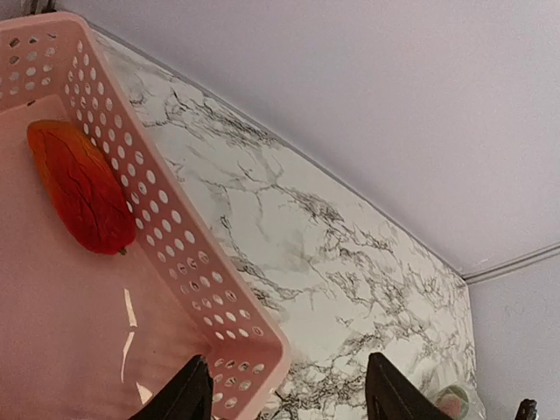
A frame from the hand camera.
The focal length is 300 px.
Which is nearer to us in this shot, pixel (311, 47) or pixel (535, 310)?
Answer:
I'd say pixel (311, 47).
distance camera pixel (179, 309)
Answer:
Roughly 21.8cm from the viewpoint.
which one is more distant pixel (104, 282) or pixel (411, 375)
Answer:
My answer is pixel (411, 375).
